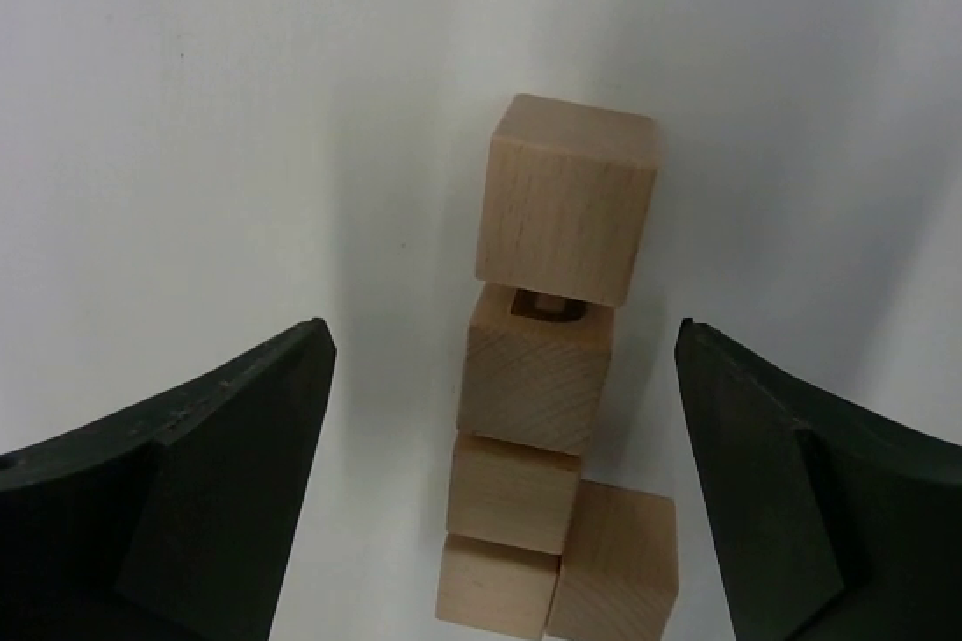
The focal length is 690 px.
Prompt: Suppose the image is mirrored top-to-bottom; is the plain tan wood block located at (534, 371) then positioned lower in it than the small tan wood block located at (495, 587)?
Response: yes

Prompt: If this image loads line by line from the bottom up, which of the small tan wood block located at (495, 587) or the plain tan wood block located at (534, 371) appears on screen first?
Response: the small tan wood block

